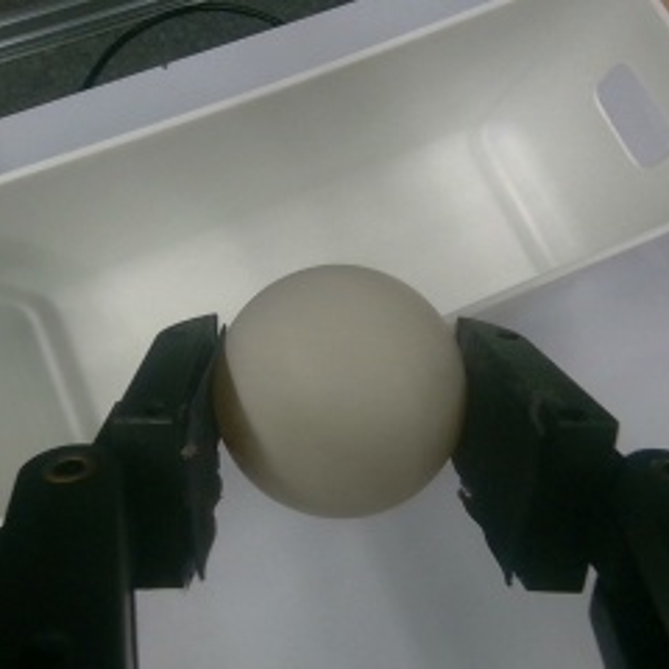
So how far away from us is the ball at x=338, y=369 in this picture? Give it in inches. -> 3.6 inches
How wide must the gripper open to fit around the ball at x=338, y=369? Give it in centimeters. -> 3.9 centimeters
